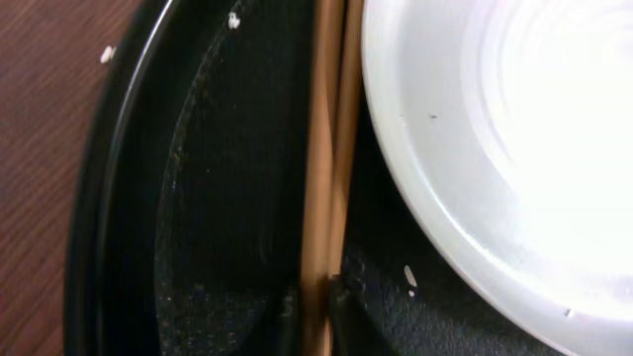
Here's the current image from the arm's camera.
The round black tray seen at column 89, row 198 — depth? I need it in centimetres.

~9.9 centimetres

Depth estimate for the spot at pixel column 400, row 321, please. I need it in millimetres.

~107 millimetres

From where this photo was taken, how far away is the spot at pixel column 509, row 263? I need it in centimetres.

~10.2 centimetres

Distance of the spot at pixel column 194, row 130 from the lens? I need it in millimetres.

~117 millimetres

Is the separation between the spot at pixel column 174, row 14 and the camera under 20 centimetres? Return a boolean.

True

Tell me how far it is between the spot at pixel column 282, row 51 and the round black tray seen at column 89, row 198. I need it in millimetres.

~81 millimetres

